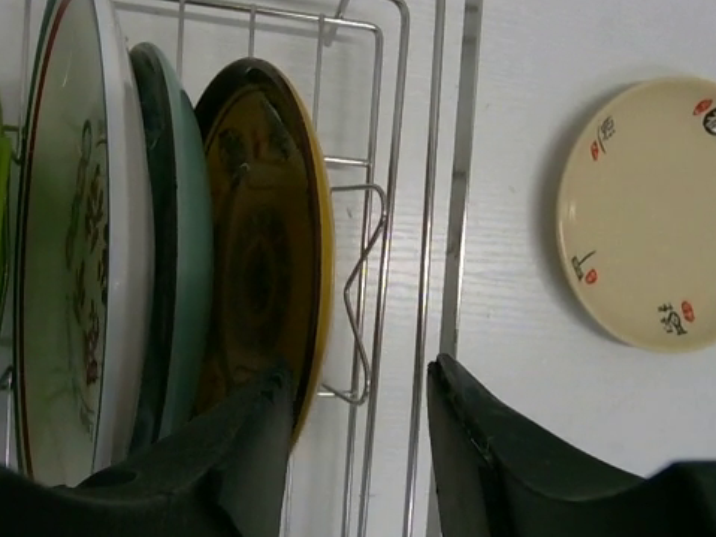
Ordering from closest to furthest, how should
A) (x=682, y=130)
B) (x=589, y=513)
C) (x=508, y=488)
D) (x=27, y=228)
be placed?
(x=589, y=513)
(x=508, y=488)
(x=27, y=228)
(x=682, y=130)

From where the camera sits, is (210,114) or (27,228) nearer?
(210,114)

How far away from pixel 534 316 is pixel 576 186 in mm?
74

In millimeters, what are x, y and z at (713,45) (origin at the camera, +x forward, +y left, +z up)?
(334, -205, 129)

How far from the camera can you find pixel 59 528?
0.136 feet

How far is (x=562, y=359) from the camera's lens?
0.323 m

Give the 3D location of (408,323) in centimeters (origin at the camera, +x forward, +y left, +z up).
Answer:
(30.2, -2.6, -2.8)

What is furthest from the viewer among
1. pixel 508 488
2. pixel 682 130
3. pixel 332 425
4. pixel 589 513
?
pixel 682 130

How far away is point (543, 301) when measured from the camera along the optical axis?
31.8 centimetres

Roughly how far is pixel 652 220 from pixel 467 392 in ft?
0.864

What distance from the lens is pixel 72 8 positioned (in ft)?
0.563

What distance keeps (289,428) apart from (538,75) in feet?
0.828

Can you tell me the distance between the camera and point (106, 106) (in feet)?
0.399

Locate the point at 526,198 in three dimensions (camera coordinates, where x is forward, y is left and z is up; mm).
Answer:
(313, -90, 38)

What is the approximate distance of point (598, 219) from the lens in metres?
0.319

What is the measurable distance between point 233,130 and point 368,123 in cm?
10.0

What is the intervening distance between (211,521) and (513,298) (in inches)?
10.46

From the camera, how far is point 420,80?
29.7 centimetres

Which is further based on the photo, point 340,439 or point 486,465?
point 340,439

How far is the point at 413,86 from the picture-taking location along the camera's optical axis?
297mm

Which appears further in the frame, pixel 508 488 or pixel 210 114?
pixel 210 114

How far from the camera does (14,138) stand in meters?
0.255

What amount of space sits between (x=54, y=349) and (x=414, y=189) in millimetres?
178
